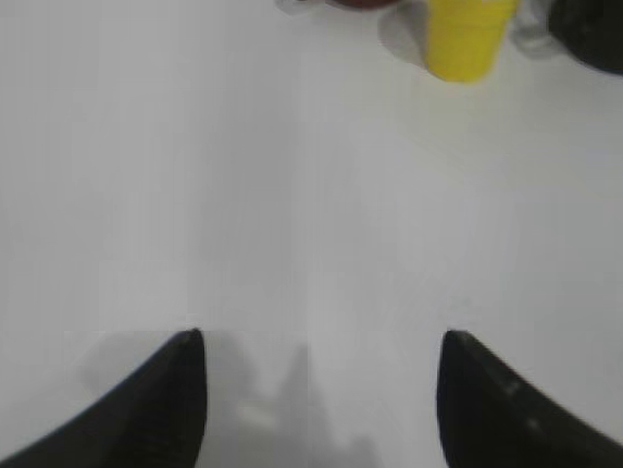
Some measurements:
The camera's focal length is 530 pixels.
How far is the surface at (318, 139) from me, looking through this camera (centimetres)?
I'd say 36.8 centimetres.
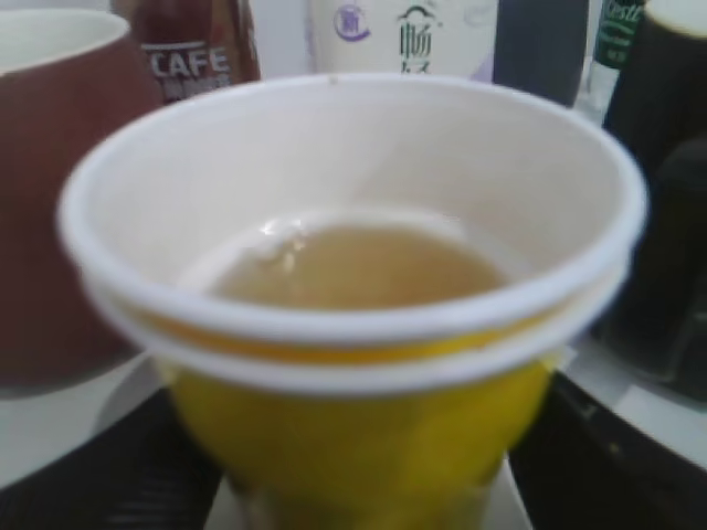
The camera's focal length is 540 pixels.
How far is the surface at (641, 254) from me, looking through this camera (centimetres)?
I'd say 11.8 centimetres.
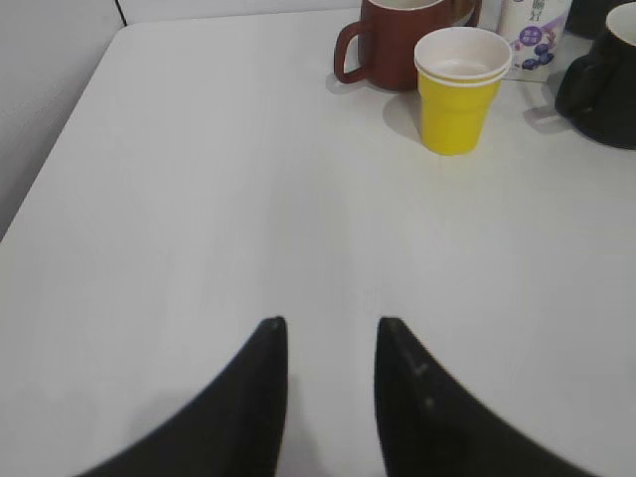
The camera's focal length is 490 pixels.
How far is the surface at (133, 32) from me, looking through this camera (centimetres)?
I'd say 61.2 centimetres.
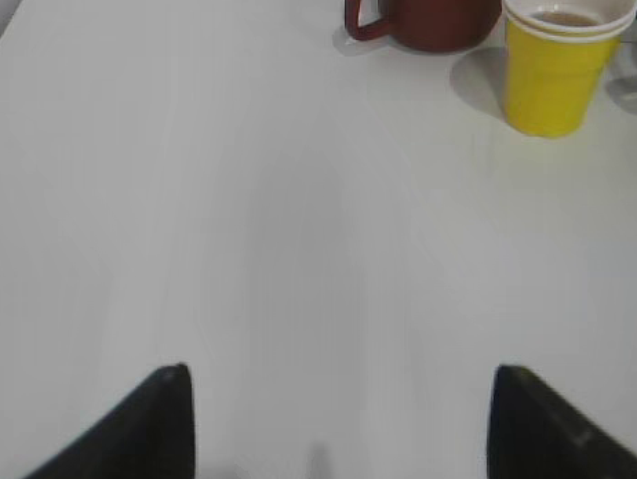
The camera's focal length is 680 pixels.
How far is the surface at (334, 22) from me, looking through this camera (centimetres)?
I'd say 52.0 centimetres.
